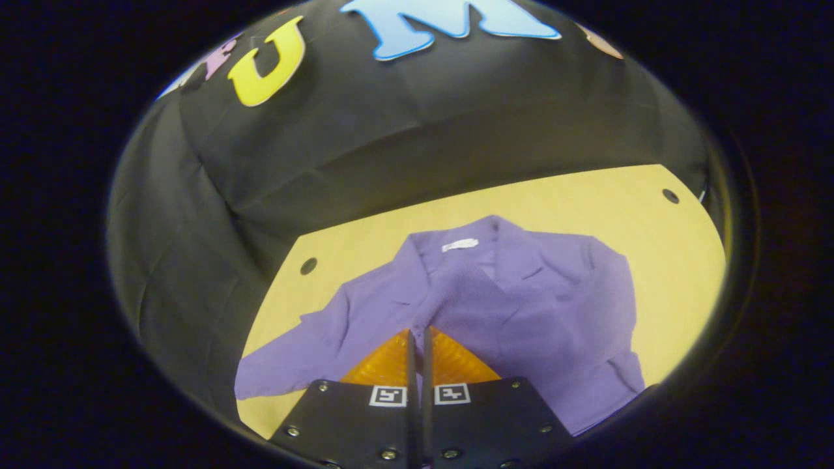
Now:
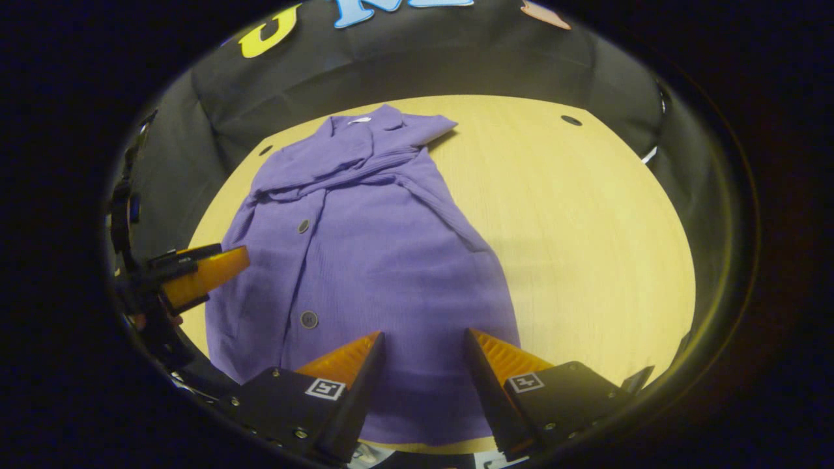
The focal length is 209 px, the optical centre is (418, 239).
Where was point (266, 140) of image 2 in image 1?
[304, 242]
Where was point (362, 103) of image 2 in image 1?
[436, 193]
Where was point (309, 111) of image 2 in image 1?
[358, 204]
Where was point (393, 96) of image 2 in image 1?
[478, 181]
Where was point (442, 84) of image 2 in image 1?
[539, 161]
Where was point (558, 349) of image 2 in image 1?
out of view
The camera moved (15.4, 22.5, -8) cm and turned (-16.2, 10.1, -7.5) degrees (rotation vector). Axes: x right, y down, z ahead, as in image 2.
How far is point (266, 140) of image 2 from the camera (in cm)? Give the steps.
Same point in image 1: (304, 242)
Lens distortion: too large to triangulate
Depth by eye ≈ 55.3 cm
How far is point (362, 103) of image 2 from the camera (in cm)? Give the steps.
Same point in image 1: (436, 193)
Lens distortion: too large to triangulate
Depth by eye ≈ 48.7 cm
